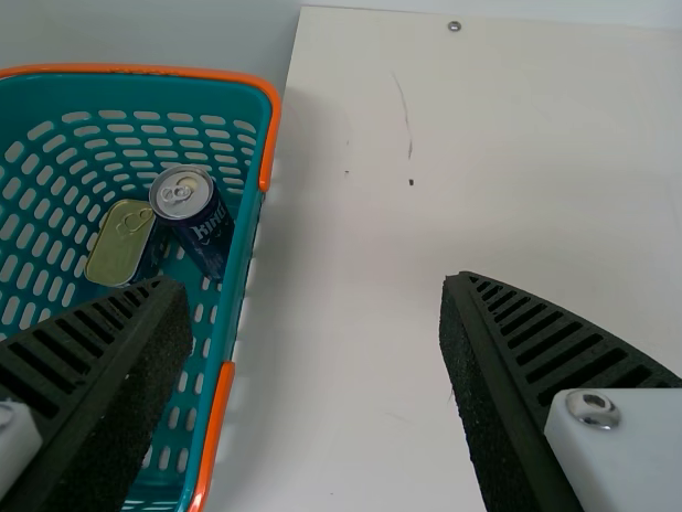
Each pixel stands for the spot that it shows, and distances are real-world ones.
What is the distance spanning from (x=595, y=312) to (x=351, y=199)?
0.216 meters

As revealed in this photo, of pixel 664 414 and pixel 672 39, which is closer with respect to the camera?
pixel 664 414

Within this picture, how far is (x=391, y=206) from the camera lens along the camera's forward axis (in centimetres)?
37.3

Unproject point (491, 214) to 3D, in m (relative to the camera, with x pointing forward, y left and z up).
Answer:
(0.369, -0.130, 0.036)

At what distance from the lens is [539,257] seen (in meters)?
0.353

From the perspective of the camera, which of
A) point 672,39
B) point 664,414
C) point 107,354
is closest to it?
point 664,414

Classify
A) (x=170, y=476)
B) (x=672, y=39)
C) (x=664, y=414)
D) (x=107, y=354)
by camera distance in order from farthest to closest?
(x=672, y=39) > (x=170, y=476) > (x=107, y=354) > (x=664, y=414)

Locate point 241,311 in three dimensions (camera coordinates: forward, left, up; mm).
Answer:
(336, 78, -43)

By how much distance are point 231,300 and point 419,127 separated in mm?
247

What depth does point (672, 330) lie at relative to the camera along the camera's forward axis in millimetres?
328

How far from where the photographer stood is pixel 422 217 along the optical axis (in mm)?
368

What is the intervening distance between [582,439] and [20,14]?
0.678 metres

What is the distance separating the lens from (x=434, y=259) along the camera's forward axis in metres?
0.353

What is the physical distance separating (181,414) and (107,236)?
203 millimetres

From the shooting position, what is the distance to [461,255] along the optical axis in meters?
0.355

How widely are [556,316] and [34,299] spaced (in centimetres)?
47.3

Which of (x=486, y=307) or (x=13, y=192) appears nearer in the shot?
(x=486, y=307)

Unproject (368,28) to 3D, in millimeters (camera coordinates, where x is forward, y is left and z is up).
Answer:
(458, -29, 247)

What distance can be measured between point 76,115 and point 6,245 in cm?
14.0

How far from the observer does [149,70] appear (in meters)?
0.388

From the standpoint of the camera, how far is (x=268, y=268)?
35.2 centimetres

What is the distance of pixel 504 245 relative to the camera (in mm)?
358
